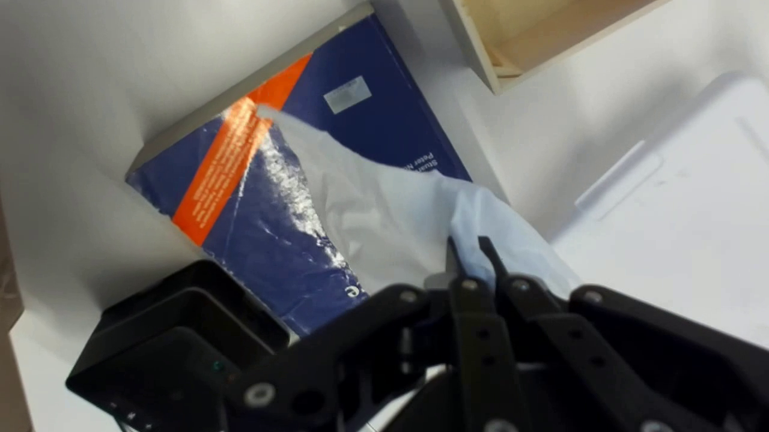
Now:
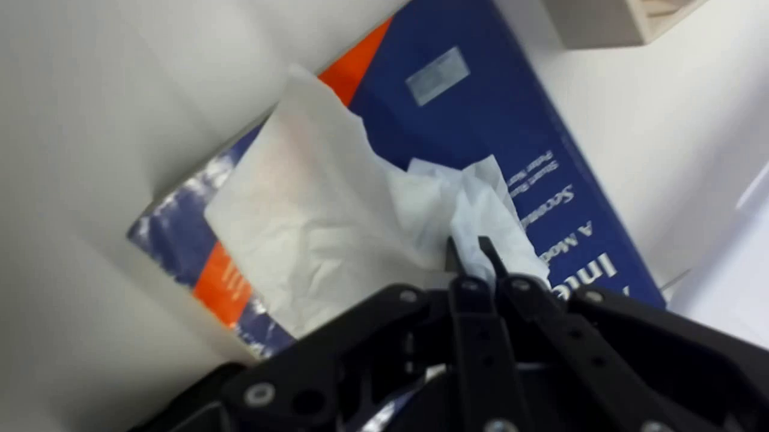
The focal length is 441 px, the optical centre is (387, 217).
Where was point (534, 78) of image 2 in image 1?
[422, 101]
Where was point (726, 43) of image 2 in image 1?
[604, 71]
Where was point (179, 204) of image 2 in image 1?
[160, 165]
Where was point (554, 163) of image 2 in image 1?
[434, 161]
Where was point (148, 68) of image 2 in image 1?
[138, 50]
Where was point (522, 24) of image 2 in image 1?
[434, 42]
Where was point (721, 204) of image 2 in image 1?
[585, 190]
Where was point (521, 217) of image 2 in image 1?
hidden
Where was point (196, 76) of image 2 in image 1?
[174, 59]
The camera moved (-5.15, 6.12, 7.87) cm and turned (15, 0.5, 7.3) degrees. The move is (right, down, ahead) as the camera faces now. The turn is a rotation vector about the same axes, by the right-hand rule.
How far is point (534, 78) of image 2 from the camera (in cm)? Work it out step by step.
Match in image 1: (422, 101)
Lens distortion: small
Without the rotation = (422, 101) rotated by (-15, -0.5, -7.3) degrees = (410, 216)
Parallax in y = 216 − 78 = 138 px
Pixels from centre = 216 − 217 = -1 px
Depth = (focal length × move down − pixels from centre × move ahead) ÷ parallax = (441 × 6.12 − (-1) × 7.87) ÷ 138 = (2698.92 − (-7.87)) ÷ 138 = 2706.79 ÷ 138 = 19.6 cm
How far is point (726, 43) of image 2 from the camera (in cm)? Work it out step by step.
Match in image 1: (604, 71)
Lens distortion: small
Without the rotation = (604, 71) rotated by (-15, -0.5, -7.3) degrees = (575, 167)
Parallax in x = 575 − 726 = -151 px
Pixels from centre = 575 − 387 = 188 px
Depth = (focal length × move right − pixels from centre × move ahead) ÷ parallax = (441 × (-5.15) − 188 × 7.87) ÷ (-151) = (-2271.15 − 1479.56) ÷ (-151) = -3750.71 ÷ (-151) = 24.8 cm
